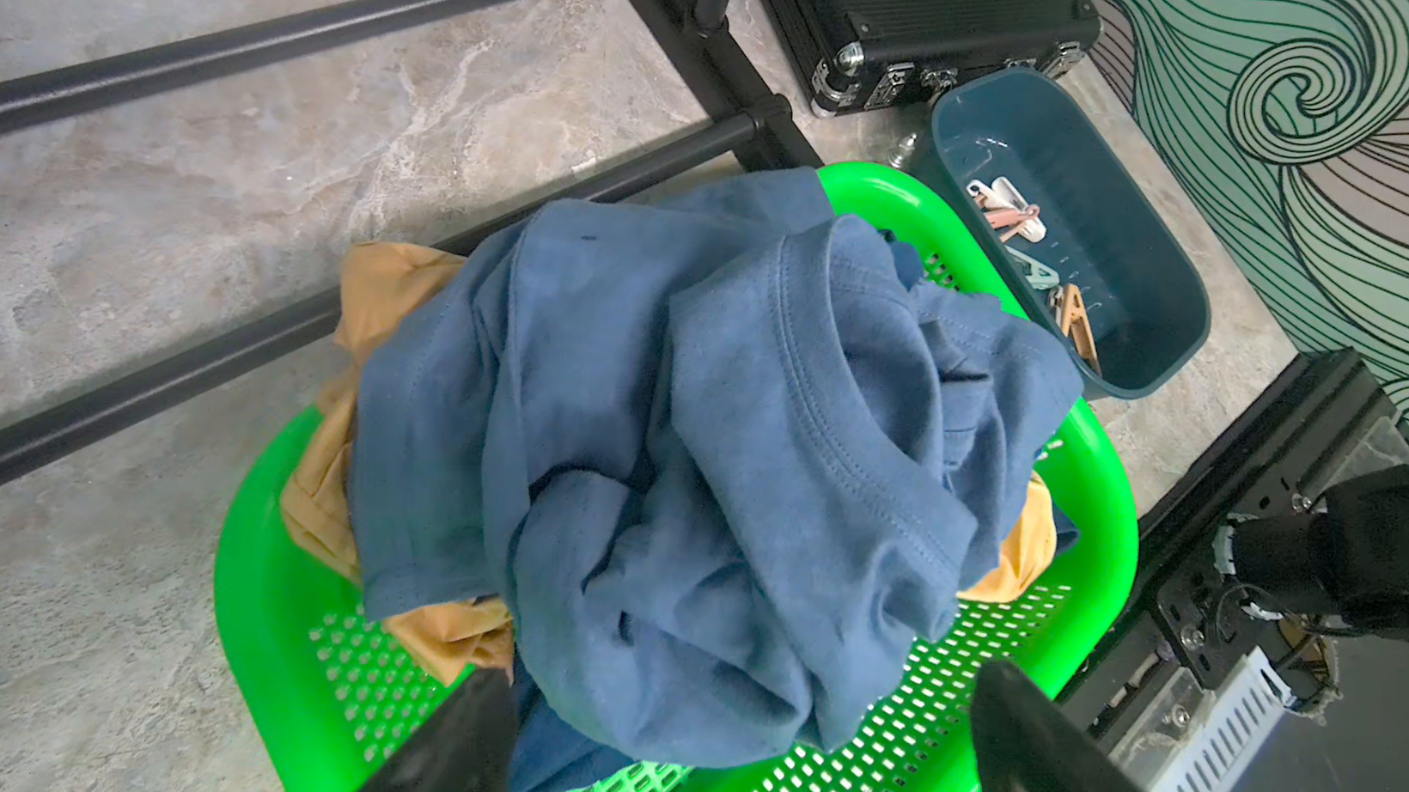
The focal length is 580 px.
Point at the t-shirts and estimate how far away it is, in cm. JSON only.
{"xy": [686, 408], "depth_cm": 19.2}
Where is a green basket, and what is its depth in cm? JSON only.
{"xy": [257, 544], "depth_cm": 20.3}
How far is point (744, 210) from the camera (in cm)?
26.8
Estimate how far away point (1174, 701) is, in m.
0.39
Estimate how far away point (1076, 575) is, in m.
0.31
